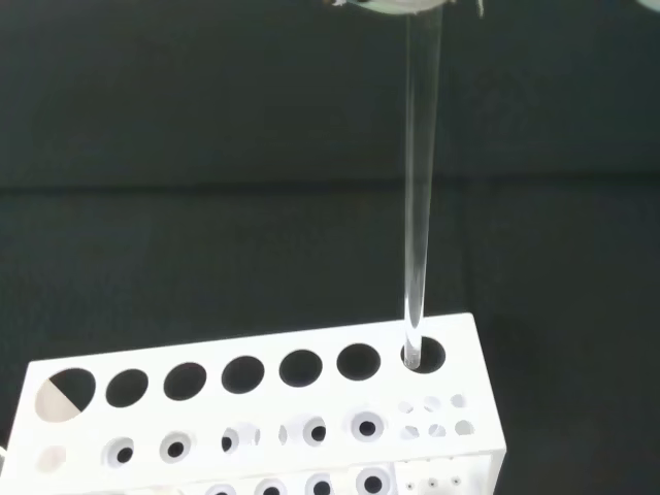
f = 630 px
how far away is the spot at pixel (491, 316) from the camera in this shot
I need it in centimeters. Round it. 42
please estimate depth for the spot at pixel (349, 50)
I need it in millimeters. 617
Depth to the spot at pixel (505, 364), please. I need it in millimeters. 397
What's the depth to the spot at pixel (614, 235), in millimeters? 451
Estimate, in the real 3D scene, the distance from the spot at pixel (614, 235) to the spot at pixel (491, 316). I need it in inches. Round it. 4
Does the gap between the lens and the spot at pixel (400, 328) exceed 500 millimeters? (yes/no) no
